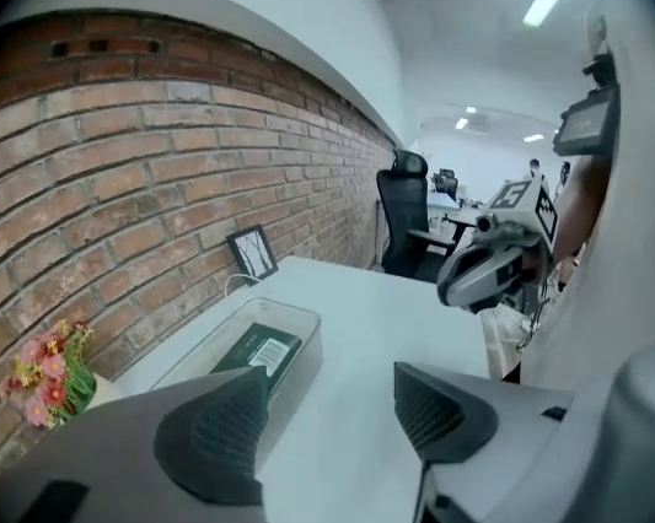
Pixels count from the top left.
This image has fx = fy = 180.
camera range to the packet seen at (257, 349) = 20.1 cm
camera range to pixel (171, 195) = 31.3 cm
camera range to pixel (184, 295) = 36.5 cm
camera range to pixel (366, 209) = 152.9 cm
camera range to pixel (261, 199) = 54.1 cm
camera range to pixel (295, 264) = 59.3 cm
